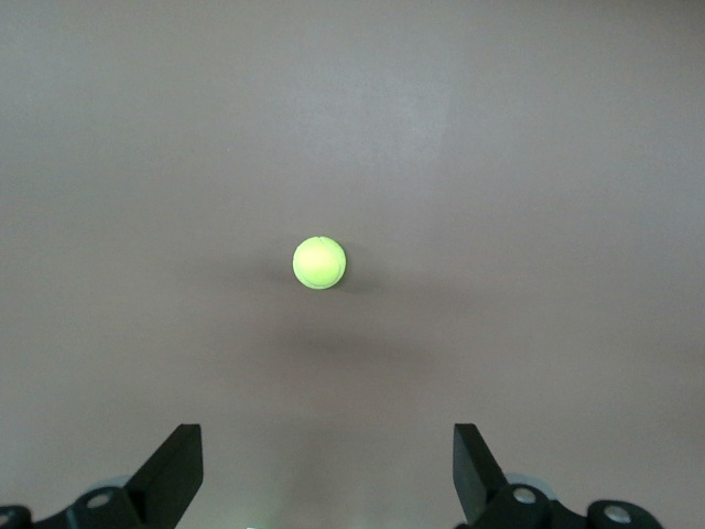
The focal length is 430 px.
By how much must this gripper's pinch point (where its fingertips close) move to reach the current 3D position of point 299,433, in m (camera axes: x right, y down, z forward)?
(-0.072, 0.176, 0.454)

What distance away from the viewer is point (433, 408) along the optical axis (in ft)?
1.970

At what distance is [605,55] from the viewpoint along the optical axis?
502 millimetres

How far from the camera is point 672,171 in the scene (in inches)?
20.65

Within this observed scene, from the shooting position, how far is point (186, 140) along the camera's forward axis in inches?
21.43

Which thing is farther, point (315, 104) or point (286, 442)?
point (286, 442)

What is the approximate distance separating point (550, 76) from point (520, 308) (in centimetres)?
29.0

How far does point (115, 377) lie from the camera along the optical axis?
24.20 inches

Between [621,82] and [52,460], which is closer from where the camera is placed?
[621,82]

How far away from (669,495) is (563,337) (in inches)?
11.47

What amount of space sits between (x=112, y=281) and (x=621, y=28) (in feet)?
2.359

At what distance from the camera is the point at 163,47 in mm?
524

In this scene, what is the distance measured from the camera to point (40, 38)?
52.8 cm

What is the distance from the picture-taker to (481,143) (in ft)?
1.735

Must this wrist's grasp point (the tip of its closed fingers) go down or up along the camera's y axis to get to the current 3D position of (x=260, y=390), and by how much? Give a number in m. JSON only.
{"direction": "down", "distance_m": 0.111}

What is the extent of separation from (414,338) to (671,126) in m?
0.411

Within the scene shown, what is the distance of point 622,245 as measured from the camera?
1.788ft

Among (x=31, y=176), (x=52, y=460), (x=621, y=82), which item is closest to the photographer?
(x=621, y=82)

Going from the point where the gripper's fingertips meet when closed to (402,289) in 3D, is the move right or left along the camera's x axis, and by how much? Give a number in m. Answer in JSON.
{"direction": "right", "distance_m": 0.072}

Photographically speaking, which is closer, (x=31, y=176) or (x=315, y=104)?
(x=315, y=104)

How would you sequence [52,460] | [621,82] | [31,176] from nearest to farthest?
[621,82] → [31,176] → [52,460]

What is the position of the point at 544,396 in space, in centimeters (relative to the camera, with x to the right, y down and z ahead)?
(26.2, 17.6, 58.9)

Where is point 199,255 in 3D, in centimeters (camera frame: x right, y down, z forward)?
(-21.0, -1.9, 57.3)

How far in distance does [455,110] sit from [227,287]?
14.69 inches

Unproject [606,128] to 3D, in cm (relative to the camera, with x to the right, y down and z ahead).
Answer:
(30.7, -17.2, 51.8)

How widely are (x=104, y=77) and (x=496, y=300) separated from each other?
0.579 metres

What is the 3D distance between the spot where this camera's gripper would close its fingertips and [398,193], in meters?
0.418
